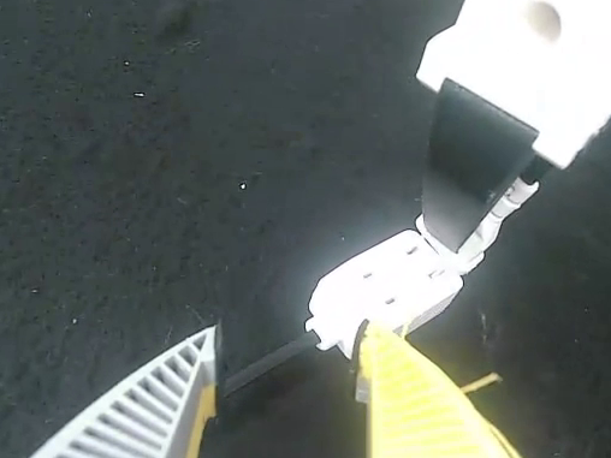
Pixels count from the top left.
Question: Depth of the surface at [408, 398] from the viewer (centimetres)?
Answer: Roughly 10.0 centimetres

Question: What distance separates the surface at [61, 180] from the camera (centimetres)?
Answer: Roughly 20.8 centimetres

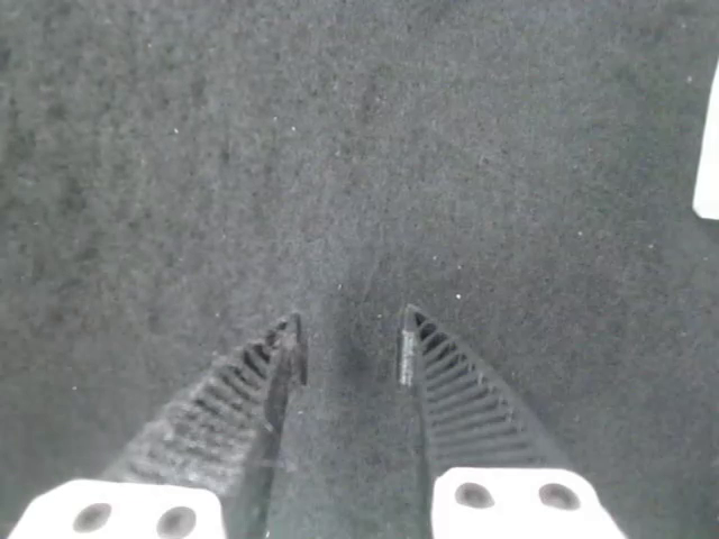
Question: Depth of the surface at [426, 40] from the viewer (centimetres)?
Answer: Roughly 13.4 centimetres

Question: What distance separates the surface at [243, 176] from the camera (centimetres)?
Answer: Roughly 13.7 centimetres

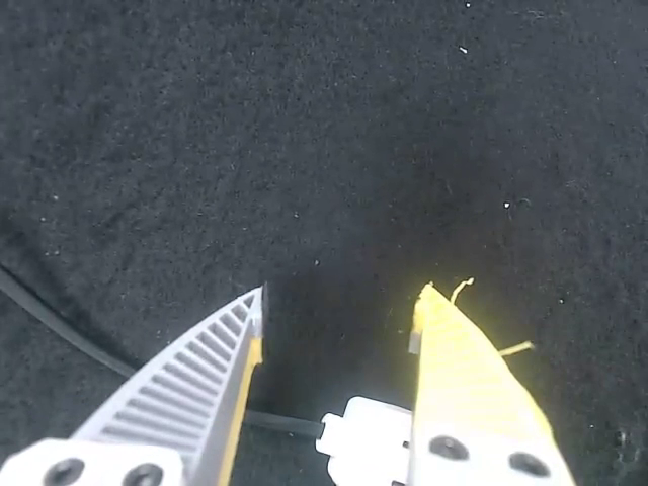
Question: Depth of the surface at [452, 386] from the viewer (centimetres)?
Answer: Roughly 9.0 centimetres

Question: What distance separates the surface at [572, 331] from the camera (centimetres)?
Answer: Roughly 18.8 centimetres

